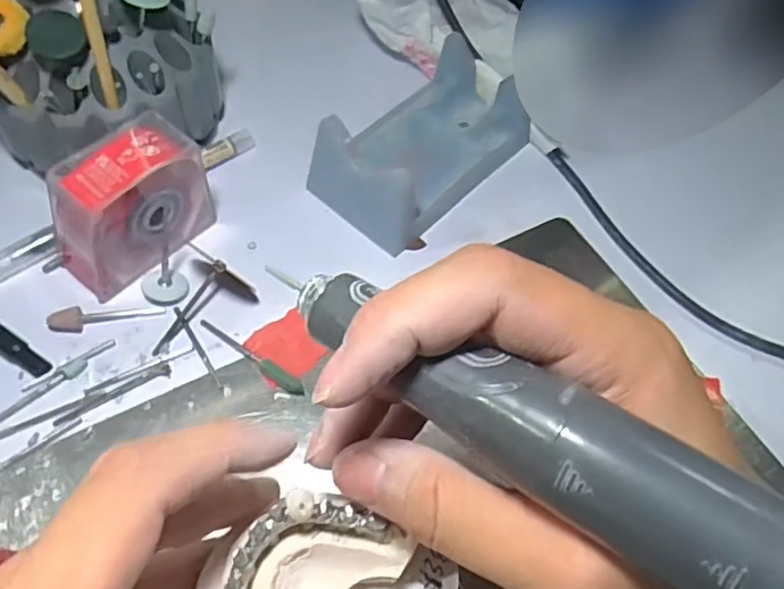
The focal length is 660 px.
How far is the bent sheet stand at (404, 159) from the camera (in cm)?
32.2
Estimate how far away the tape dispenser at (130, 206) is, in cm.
28.0
